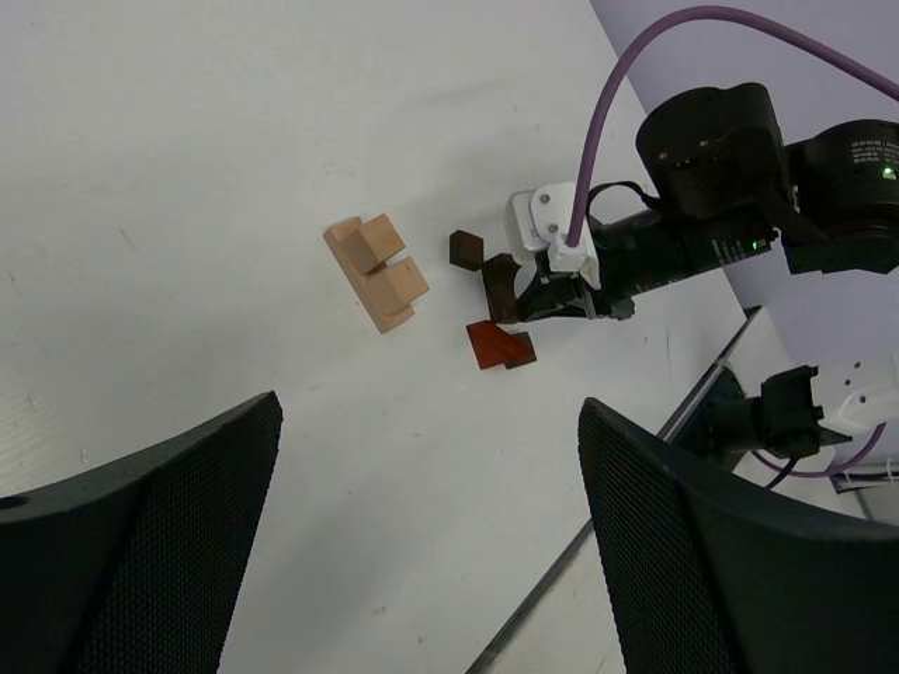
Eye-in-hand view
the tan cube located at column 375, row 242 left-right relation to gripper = left
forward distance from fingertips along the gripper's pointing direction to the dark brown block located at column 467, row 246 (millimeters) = 300
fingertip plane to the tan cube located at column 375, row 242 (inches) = 9.0
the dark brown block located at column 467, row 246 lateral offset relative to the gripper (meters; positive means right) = +0.019
